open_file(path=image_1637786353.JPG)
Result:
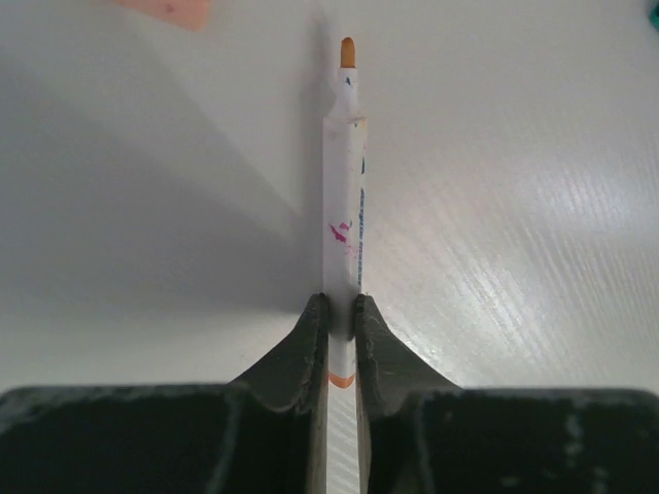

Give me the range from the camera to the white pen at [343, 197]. 12.8 centimetres
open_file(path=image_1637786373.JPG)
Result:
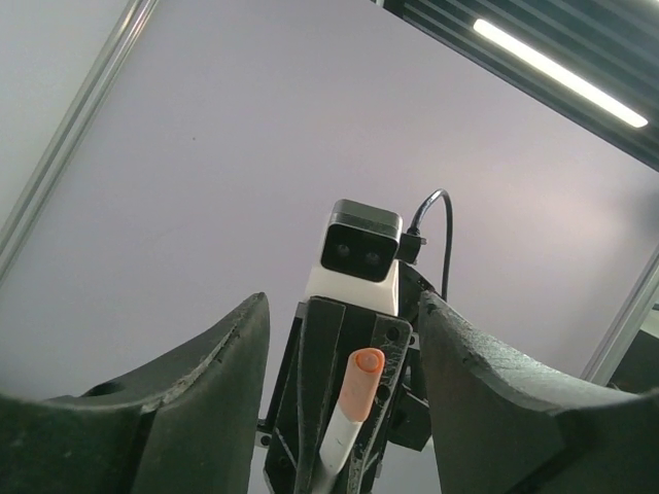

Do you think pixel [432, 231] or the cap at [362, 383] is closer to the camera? the cap at [362, 383]
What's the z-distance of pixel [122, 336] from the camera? 81.3 centimetres
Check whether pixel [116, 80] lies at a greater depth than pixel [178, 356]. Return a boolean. true
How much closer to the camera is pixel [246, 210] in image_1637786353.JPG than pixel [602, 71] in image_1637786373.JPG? 224.8 centimetres
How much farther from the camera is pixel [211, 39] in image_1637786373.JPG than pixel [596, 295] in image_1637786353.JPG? 58.3 centimetres
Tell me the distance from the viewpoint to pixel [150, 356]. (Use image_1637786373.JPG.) 81.3 centimetres
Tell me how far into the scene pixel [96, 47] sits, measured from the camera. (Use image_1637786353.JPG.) 10.0 centimetres
